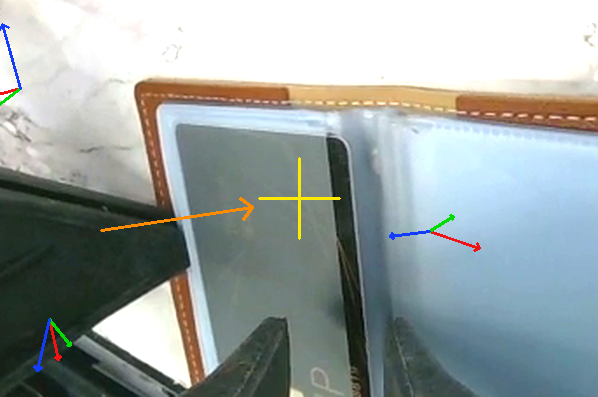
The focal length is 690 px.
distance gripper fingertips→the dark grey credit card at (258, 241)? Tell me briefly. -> The dark grey credit card at (258, 241) sits 3.3 centimetres from the gripper's fingertips.
